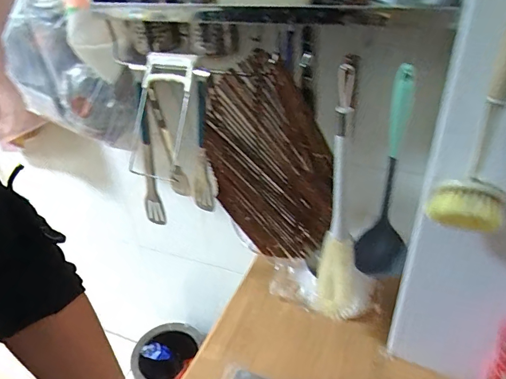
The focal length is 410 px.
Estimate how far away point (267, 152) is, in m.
0.617
